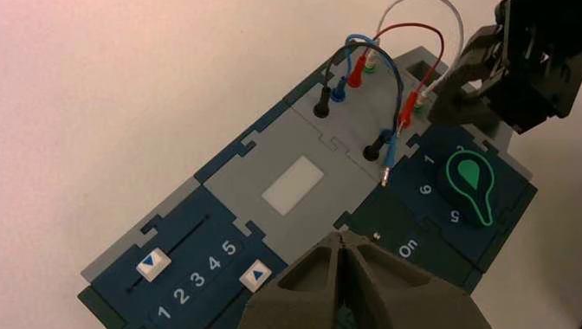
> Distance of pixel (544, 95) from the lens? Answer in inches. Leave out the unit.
7.5
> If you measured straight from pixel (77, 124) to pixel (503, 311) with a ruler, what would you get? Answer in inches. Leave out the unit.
18.3
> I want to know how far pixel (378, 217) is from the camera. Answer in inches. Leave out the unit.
11.3
